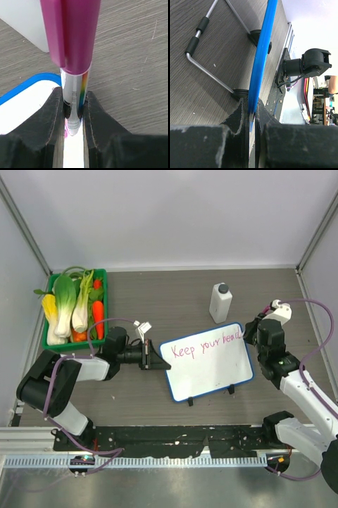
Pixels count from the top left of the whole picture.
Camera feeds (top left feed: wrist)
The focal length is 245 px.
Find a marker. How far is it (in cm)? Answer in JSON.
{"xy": [72, 10], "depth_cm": 5.5}
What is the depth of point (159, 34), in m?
0.310
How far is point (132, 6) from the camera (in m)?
0.334
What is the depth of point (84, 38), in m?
0.066
